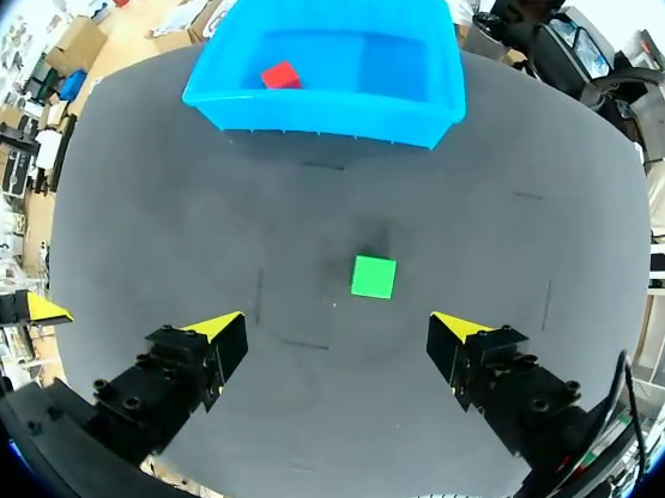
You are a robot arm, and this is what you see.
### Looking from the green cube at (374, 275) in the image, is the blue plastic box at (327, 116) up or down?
Up

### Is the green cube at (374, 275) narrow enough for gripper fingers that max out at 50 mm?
Yes

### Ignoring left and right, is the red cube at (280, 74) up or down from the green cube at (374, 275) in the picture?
Up

